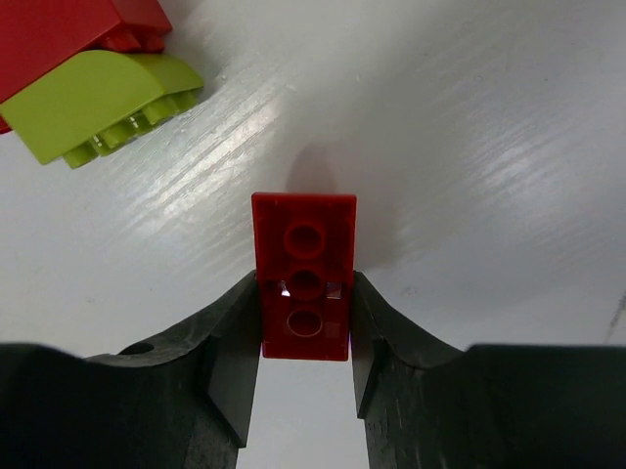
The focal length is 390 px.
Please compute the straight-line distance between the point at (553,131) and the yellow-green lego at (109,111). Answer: 14.1cm
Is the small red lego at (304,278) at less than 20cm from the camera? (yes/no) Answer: yes
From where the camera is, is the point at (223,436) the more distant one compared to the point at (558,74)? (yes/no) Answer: no
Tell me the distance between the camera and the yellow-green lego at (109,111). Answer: 10.8cm
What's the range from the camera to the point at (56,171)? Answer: 15.0cm
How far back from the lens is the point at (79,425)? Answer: 4.1cm
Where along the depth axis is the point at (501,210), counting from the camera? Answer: 14.3cm
